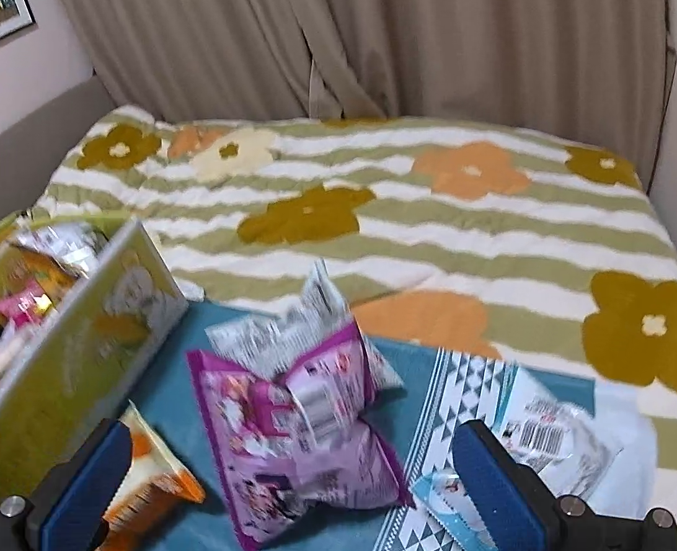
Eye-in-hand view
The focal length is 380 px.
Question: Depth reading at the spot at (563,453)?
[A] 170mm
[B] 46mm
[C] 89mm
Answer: A

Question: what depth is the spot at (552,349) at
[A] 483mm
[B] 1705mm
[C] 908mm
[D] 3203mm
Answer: A

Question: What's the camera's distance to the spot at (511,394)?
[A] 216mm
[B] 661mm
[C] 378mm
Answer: A

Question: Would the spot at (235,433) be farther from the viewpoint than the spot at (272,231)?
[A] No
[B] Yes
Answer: A

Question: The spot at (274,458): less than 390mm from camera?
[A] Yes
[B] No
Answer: A

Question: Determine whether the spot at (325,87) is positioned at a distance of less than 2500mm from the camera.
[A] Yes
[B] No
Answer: A

